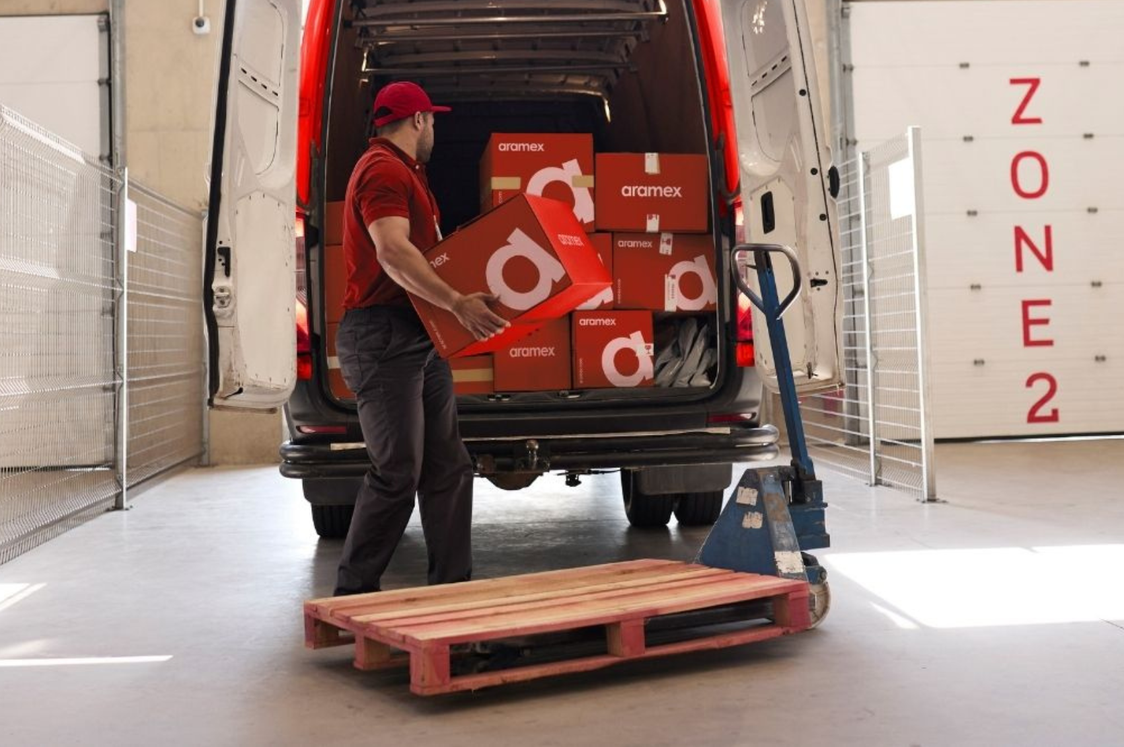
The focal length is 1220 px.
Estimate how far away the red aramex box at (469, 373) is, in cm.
491.4
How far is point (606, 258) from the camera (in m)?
4.98
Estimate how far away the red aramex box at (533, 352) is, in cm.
492.6
